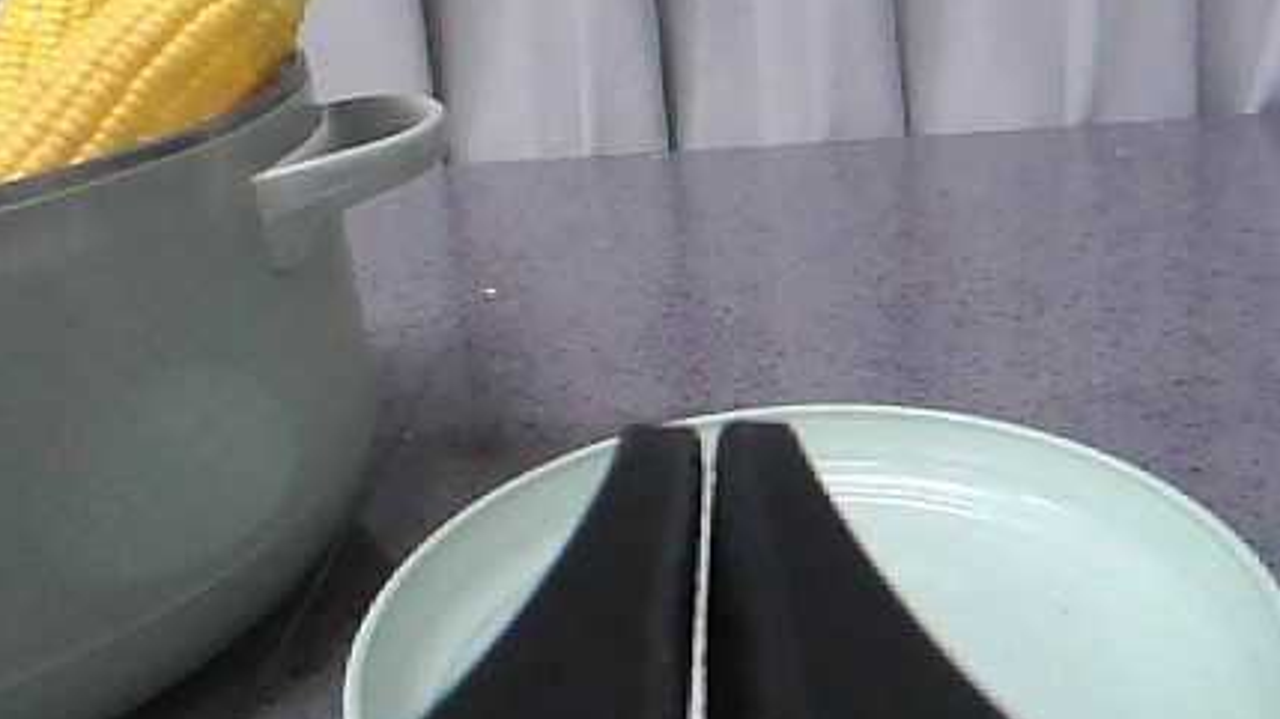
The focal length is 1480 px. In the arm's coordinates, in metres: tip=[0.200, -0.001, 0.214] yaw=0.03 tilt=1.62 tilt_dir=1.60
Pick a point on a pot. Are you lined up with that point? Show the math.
Pot: at (40, 422)
Spot straight below the gripper: below the picture
Error right in the picture ≈ -0.133 m
Error up in the picture ≈ 0.162 m
Picture right, in the arm's axes = (cos(yaw), sin(yaw)) = (cos(0.03), sin(0.03)) = (1.000, 0.030)
Picture up, in the arm's axes = (-sin(yaw), cos(yaw)) = (-0.030, 1.000)
Move = error right · picture right + error up · picture up = -0.133 · (1.000, 0.030) + 0.162 · (-0.030, 1.000) = (-0.138, 0.158) m
Goal = tip + move = (0.200, -0.001) + (-0.138, 0.158) = (0.062, 0.157) m
Length of the move = √((-0.138)² + 0.158²) = 0.210 m
Lined up (within 0.02 m)? 0.210 ≥ 0.02, so no
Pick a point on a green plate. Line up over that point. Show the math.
Green plate: at (1069, 610)
Spot straight below the gripper: below the picture
Error right in the picture ≈ 0.081 m
Error up in the picture ≈ 0.188 m
Picture right, in the arm's axes = (cos(yaw), sin(yaw)) = (cos(0.03), sin(0.03)) = (1.000, 0.030)
Picture up, in the arm's axes = (-sin(yaw), cos(yaw)) = (-0.030, 1.000)
Move = error right · picture right + error up · picture up = 0.081 · (1.000, 0.030) + 0.188 · (-0.030, 1.000) = (0.075, 0.190) m
Goal = tip + move = (0.200, -0.001) + (0.075, 0.190) = (0.275, 0.189) m
Length of the move = √(0.075² + 0.190²) = 0.204 m
Lined up already (within 0.02 m)? 0.204 ≥ 0.02, so no
